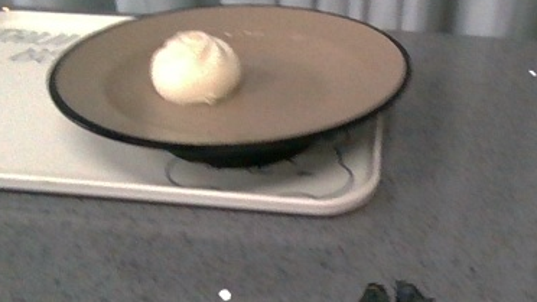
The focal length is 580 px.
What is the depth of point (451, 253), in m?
0.296
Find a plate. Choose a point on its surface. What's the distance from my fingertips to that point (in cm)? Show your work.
Where the fingertips would meet: at (377, 299), depth ≈ 10.0 cm
Plate: at (321, 72), depth ≈ 42.2 cm
Forward = object depth − fingertip depth = 42.2 − 10.0 = 32.2 cm
Right of the fingertips ≈ -1.6 cm
Down from the fingertips ≈ -9.4 cm
Distance = √(forward² + right² + down²) = √(32.2² + (-1.6)² + (-9.4)²) = 33.6 cm
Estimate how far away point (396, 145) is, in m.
0.391
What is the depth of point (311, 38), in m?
0.448
